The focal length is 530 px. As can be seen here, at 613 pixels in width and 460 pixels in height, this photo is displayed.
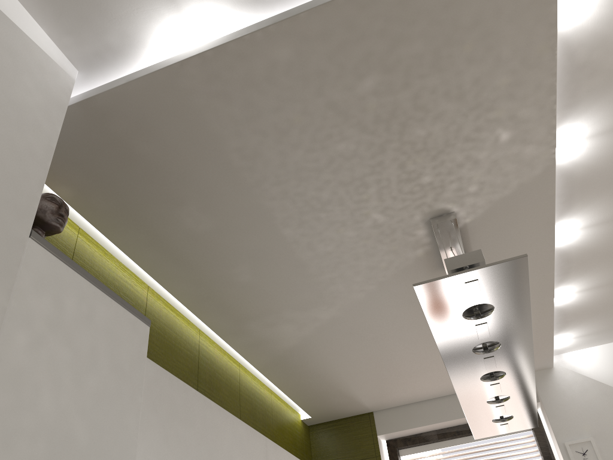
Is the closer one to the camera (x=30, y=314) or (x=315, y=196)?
(x=30, y=314)

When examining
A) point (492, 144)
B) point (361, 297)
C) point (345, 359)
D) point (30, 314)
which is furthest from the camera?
point (345, 359)

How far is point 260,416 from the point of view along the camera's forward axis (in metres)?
3.53

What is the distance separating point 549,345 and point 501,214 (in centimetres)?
163

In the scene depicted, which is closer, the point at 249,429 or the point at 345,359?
the point at 249,429

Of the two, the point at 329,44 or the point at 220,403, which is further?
the point at 220,403

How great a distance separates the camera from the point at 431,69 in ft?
5.82

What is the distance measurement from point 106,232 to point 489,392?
5.81 ft

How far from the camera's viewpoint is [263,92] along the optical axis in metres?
1.79

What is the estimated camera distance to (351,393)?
395 centimetres

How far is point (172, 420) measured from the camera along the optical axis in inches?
76.1

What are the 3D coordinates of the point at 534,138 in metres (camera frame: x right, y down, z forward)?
(0.89, -0.36, 2.07)

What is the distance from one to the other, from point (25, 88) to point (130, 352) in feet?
2.65

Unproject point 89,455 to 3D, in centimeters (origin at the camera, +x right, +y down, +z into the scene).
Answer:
(-53, 55, 131)

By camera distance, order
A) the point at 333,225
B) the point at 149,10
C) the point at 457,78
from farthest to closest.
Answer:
the point at 333,225
the point at 457,78
the point at 149,10

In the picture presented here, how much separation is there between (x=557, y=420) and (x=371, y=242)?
227 centimetres

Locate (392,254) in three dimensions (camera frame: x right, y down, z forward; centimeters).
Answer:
(42, 12, 260)

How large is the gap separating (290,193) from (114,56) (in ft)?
2.74

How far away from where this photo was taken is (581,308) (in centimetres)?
341

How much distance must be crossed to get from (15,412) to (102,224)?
3.91 feet

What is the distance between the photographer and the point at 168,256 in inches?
96.1

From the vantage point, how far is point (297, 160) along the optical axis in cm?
204

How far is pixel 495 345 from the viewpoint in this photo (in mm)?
2019
